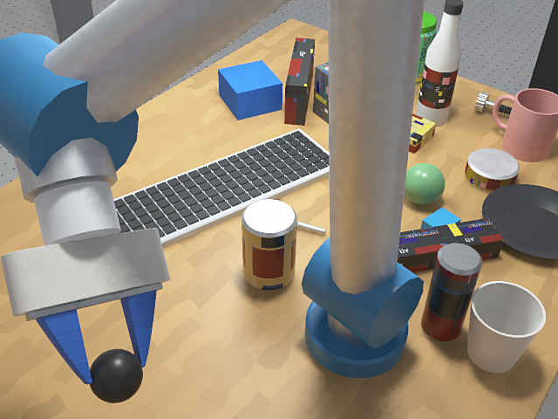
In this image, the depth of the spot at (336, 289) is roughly 0.751 m.
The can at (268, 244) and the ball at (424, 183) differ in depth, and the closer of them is the can.
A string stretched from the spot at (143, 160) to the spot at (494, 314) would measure 0.629 m.
